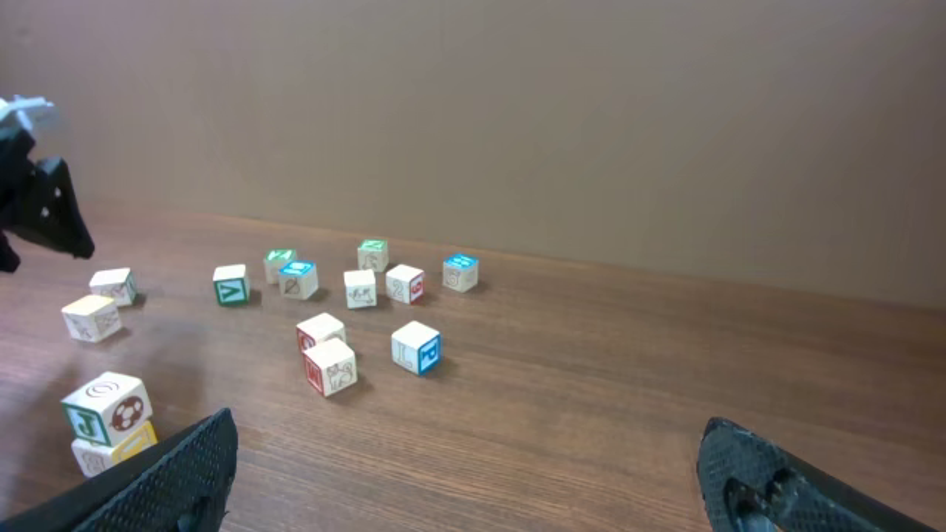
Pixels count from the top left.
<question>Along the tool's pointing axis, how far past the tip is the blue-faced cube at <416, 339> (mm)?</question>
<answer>To be level with the blue-faced cube at <416, 339>, the gripper must still advance 265 mm.</answer>
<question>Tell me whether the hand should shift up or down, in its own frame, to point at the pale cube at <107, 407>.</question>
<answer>In the end effector's frame, the vertical direction toward the pale cube at <107, 407> is down.</answer>
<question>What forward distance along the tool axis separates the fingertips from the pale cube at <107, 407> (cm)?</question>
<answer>The forward offset of the pale cube at <107, 407> from the gripper's fingertips along the gripper's axis is 14.4 cm.</answer>
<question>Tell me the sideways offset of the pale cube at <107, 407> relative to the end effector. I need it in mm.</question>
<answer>Seen from the wrist camera, the pale cube at <107, 407> is offset from the fingertips by 212 mm left.</answer>
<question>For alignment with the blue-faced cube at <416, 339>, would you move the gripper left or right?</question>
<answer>To grasp the blue-faced cube at <416, 339>, the jaws have to slide left.</answer>
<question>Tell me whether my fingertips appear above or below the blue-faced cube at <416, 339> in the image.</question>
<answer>In the image, the fingertips are below the blue-faced cube at <416, 339>.</answer>
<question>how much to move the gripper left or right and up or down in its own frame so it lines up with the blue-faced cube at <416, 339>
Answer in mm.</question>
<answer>The alignment correction needed for the blue-faced cube at <416, 339> in the end effector's frame is 45 mm left and 151 mm down.</answer>
